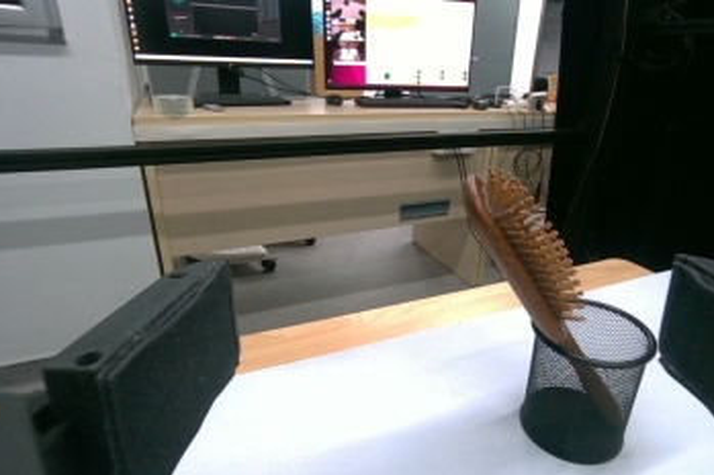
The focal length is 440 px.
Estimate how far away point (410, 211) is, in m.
1.67
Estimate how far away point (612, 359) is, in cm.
35.2
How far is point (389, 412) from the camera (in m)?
0.38
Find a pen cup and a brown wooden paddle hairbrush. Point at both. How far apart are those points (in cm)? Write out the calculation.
Pen cup: at (567, 424), depth ≈ 33.0 cm
Brown wooden paddle hairbrush: at (520, 240), depth ≈ 28.3 cm
Gap across the image ≈ 14.6 cm
Depth gap = 33.0 − 28.3 = 4.7 cm
Total distance = √(gap across the image² + depth gap²) = √(14.6² + 4.7²) = 15.3 cm
